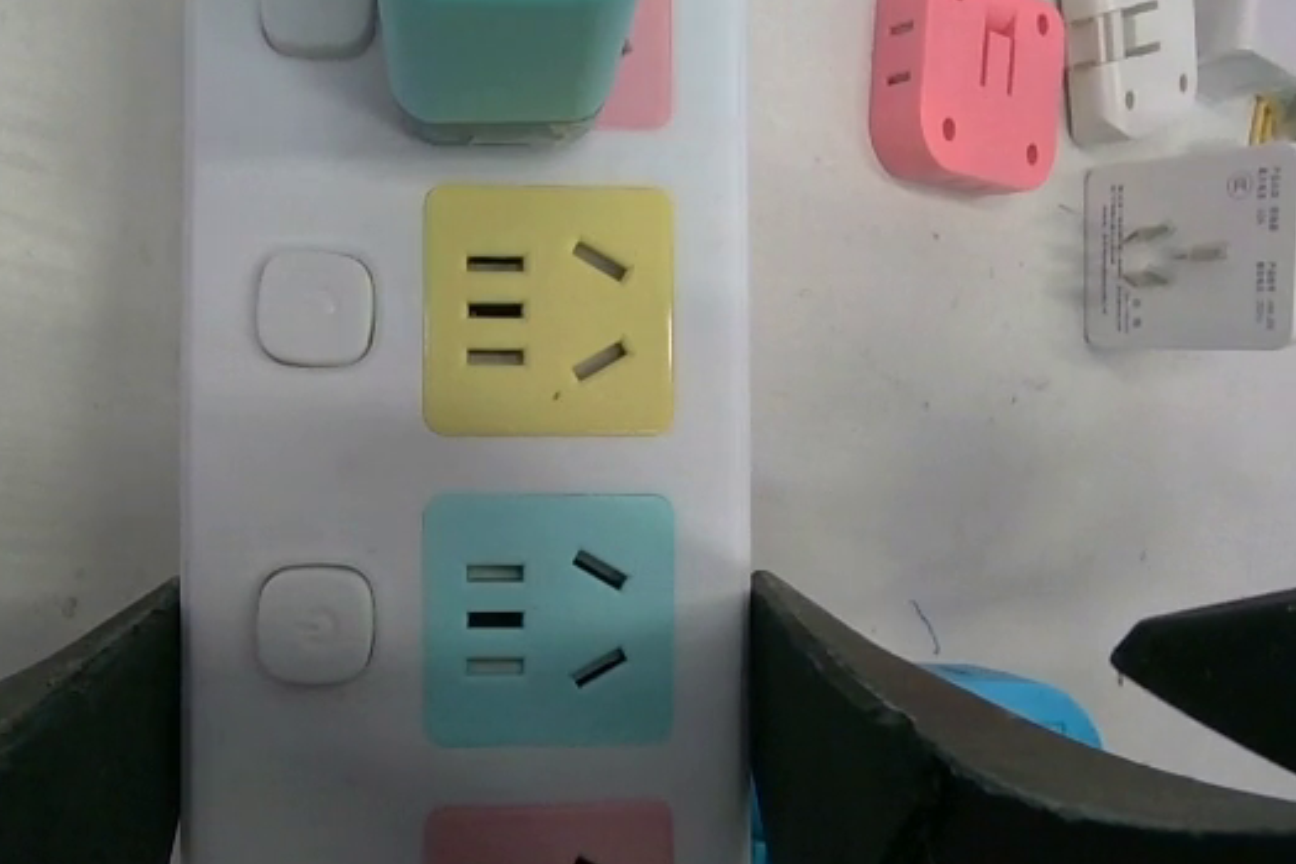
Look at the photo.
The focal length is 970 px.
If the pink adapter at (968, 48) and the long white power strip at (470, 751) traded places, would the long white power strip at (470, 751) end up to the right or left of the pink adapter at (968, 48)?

right

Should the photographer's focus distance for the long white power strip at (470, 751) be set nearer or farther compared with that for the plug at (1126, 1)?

nearer

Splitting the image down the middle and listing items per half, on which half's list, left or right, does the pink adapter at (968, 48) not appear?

left

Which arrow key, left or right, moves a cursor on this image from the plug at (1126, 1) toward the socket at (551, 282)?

left

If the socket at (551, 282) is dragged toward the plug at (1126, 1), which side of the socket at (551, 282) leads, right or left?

right

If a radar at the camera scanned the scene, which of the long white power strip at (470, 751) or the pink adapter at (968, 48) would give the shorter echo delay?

the long white power strip

